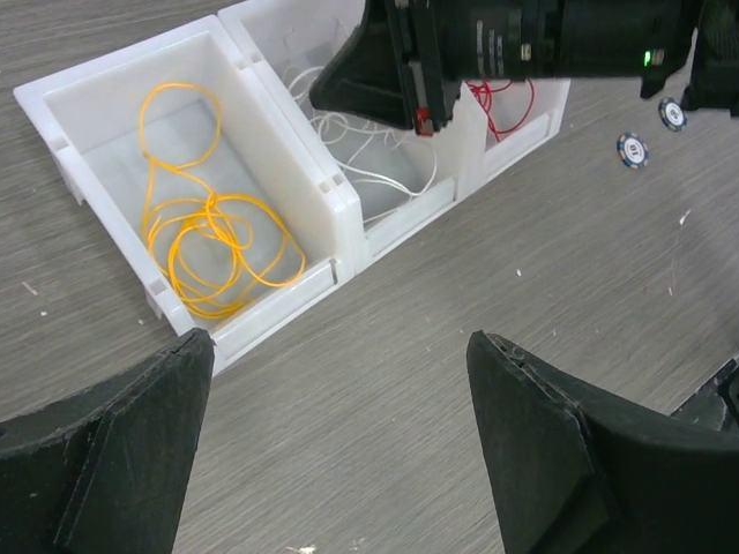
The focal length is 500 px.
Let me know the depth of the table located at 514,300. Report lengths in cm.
43.5 cm
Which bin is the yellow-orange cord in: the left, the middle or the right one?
The left bin
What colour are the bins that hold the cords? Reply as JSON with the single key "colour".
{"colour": "white"}
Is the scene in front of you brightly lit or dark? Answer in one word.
Bright
